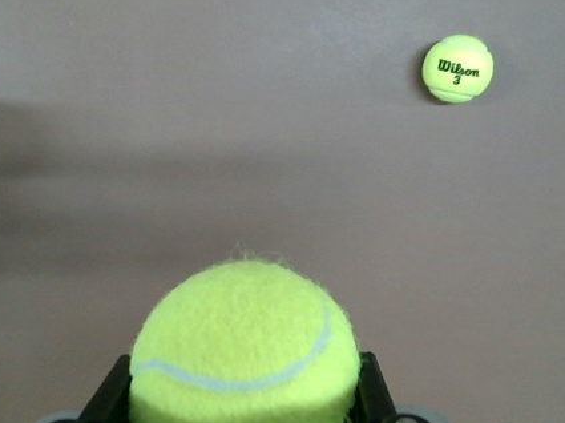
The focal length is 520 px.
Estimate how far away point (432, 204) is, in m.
0.592
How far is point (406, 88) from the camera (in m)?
0.566
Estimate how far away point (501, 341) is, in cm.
62.4
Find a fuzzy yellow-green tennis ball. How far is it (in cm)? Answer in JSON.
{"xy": [246, 358], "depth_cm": 12.0}
